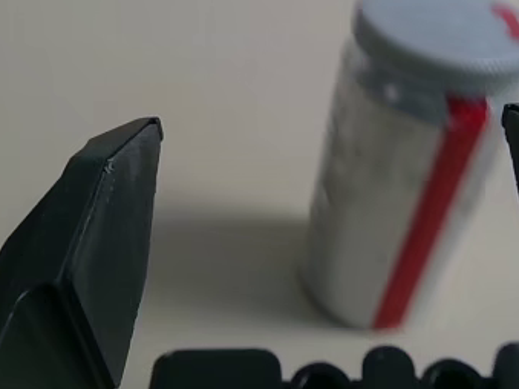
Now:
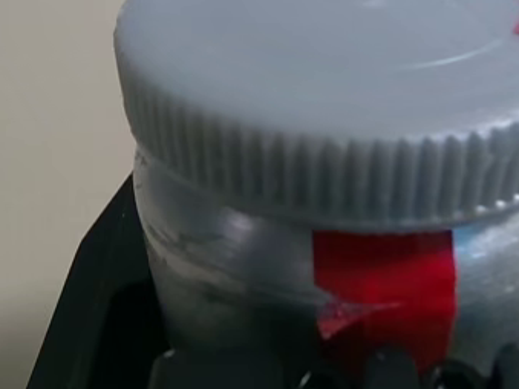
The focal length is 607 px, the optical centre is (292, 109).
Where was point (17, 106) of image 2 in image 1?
[132, 47]
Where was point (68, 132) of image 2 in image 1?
[177, 69]
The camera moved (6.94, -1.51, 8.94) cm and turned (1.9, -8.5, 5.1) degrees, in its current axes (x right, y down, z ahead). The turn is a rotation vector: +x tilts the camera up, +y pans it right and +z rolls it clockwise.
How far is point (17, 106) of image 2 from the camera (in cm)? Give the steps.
In image 1: (132, 47)
Lens distortion: small
Corrected for the turn = (132, 47) rotated by (-1.9, 8.5, -5.1) degrees = (222, 79)
Parallax in x = 222 - 17 = 205 px
Pixels from centre = 222 - 292 = -70 px
Depth = (focal length * move right - pixels from centre * move ahead) / parallax = (607 * 6.94 - (-70) * 8.94) / 205 = (4212.58 - (-625.8)) / 205 = 4838.38 / 205 = 23.6 cm
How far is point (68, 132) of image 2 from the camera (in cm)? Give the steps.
In image 1: (177, 69)
Lens distortion: small
Corrected for the turn = (177, 69) rotated by (-1.9, 8.5, -5.1) degrees = (266, 96)
Parallax in x = 266 - 68 = 198 px
Pixels from centre = 266 - 292 = -26 px
Depth = (focal length * move right - pixels from centre * move ahead) / parallax = (607 * 6.94 - (-26) * 8.94) / 198 = (4212.58 - (-232.44)) / 198 = 4445.02 / 198 = 22.4 cm
